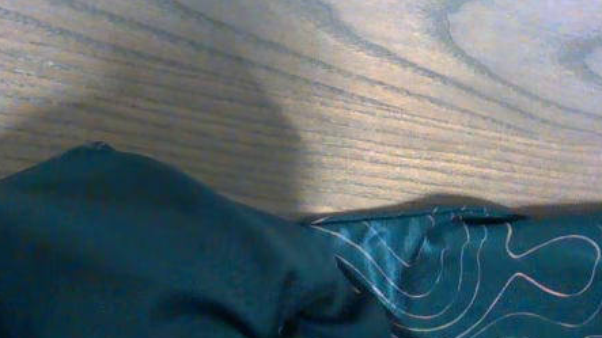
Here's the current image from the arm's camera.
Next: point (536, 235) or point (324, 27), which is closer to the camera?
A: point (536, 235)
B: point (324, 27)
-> B
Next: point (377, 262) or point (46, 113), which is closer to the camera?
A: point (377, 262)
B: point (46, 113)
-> B
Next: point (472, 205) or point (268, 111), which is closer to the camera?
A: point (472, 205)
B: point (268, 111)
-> B
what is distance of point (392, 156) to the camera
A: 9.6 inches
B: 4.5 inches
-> A
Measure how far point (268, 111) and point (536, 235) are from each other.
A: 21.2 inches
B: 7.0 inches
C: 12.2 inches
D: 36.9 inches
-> B
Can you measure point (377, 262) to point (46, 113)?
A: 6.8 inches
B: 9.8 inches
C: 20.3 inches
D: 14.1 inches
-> A
